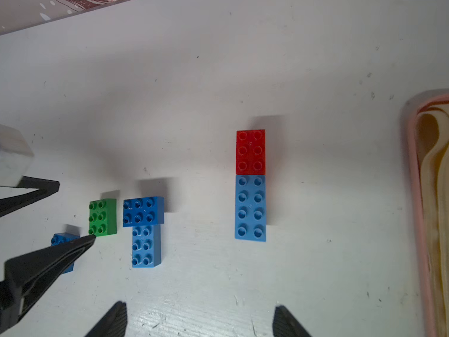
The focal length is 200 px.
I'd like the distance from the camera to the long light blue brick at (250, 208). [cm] Roughly 20.8 cm.
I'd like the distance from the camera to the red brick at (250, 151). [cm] Roughly 22.1 cm.
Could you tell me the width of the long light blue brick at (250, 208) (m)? Roughly 0.031 m.
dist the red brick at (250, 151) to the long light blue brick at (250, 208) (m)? Roughly 0.057 m.
